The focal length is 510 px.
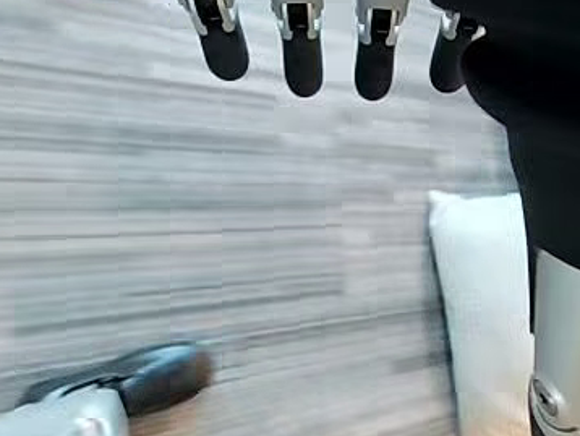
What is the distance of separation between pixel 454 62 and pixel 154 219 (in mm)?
512

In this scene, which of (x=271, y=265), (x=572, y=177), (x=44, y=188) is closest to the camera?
(x=572, y=177)

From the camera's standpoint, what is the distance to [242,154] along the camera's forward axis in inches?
26.48

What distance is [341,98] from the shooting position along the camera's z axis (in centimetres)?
75.3

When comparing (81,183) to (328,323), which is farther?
(328,323)

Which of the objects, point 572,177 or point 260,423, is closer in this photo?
point 572,177

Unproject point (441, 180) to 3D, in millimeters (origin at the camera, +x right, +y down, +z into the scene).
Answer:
(258, -64, 836)

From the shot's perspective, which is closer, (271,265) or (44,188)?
(44,188)

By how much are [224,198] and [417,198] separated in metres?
0.33

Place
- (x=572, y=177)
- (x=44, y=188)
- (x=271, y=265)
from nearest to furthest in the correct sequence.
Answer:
1. (x=572, y=177)
2. (x=44, y=188)
3. (x=271, y=265)

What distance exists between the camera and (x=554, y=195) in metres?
0.06

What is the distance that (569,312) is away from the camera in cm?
6.9

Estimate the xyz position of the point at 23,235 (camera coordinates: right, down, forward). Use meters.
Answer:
(-0.274, 0.017, 0.557)

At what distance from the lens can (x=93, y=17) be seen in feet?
1.98

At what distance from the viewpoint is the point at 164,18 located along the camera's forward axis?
63.8 cm

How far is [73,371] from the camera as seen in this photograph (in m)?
0.57

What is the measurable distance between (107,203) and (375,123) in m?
0.41

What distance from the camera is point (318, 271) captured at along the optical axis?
713mm

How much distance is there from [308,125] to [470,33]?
59.3cm

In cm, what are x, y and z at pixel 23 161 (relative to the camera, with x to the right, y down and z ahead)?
(-27.9, -6.1, 56.2)

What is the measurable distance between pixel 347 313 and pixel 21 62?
1.662 ft

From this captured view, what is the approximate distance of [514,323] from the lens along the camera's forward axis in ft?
2.27

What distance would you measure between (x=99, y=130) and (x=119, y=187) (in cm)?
6.8
